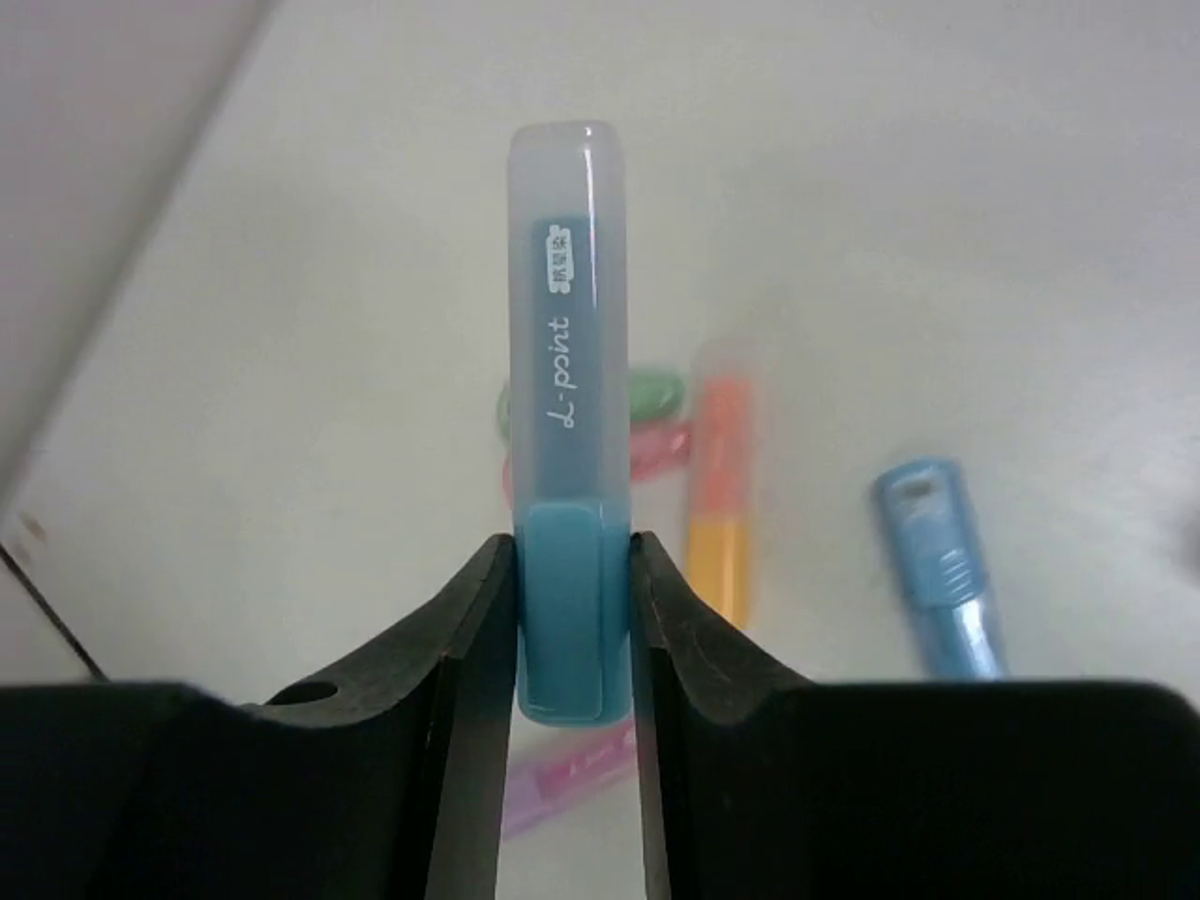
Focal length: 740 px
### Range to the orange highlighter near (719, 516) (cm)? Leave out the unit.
26.9

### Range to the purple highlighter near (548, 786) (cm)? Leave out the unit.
27.5

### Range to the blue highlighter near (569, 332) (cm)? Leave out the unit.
13.7

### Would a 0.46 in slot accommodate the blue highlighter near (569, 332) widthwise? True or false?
False.

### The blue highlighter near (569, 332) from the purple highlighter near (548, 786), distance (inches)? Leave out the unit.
7.9

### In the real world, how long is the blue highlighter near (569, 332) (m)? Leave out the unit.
0.112

